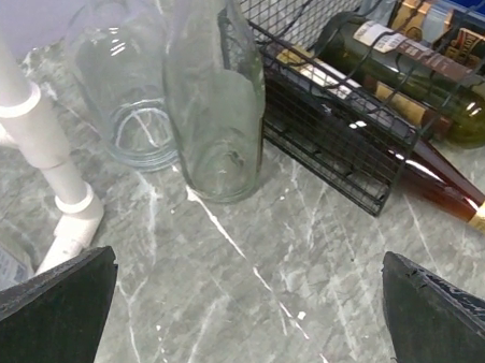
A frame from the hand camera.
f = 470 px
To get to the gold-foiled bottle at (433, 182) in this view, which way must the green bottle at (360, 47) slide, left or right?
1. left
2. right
2
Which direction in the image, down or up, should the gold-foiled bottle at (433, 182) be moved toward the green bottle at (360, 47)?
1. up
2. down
1
